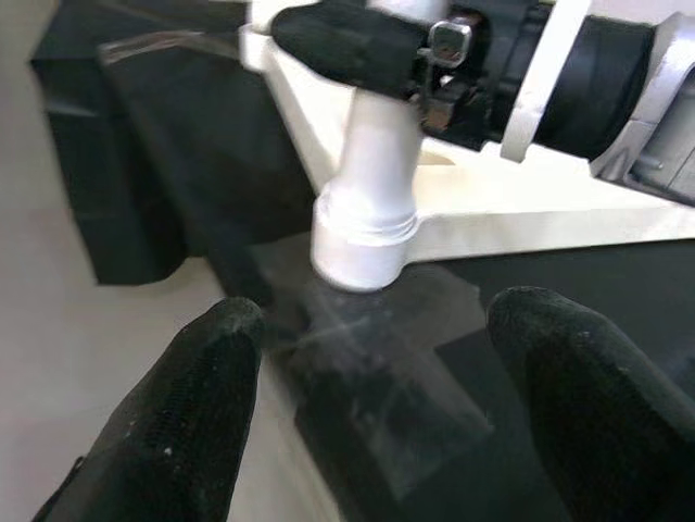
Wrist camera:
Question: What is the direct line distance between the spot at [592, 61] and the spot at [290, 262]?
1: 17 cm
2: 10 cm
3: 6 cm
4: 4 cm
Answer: 1

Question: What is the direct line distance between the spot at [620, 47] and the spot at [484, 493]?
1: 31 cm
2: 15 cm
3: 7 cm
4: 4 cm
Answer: 2

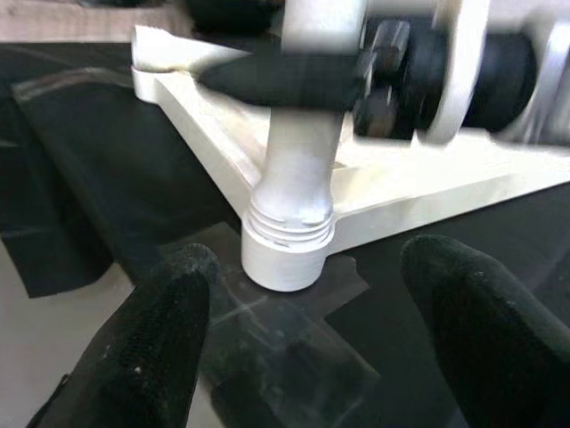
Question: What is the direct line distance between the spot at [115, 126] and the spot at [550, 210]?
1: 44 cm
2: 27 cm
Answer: 1

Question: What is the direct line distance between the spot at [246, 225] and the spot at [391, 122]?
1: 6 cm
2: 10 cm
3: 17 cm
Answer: 2

